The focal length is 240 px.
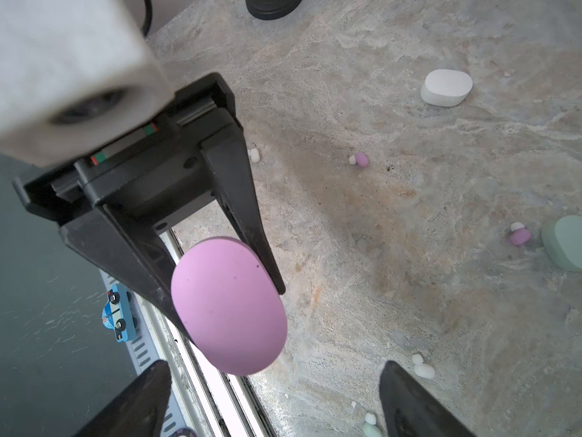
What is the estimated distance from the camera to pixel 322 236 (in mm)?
360

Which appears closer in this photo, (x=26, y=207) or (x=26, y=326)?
(x=26, y=207)

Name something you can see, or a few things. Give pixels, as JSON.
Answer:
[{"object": "mint case", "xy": [575, 244]}]

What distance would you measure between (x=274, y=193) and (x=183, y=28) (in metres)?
0.409

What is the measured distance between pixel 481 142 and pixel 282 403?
42.8 cm

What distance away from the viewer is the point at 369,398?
0.979 feet

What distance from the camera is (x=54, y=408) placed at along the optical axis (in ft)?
1.059

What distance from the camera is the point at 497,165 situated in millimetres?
362

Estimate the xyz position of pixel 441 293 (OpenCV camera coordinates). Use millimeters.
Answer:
(189, 90, 323)

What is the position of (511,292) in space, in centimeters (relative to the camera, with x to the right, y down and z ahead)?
(26.6, 8.5, 31.6)

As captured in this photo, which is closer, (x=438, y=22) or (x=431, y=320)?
(x=431, y=320)

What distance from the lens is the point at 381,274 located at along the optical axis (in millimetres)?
337

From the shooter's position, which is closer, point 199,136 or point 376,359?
point 199,136

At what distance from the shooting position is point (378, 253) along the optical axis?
1.132ft

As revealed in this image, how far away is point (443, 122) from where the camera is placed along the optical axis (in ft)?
1.273

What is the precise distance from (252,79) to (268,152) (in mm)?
145

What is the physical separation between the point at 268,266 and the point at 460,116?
404 millimetres

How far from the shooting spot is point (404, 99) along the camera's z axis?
40.6 cm
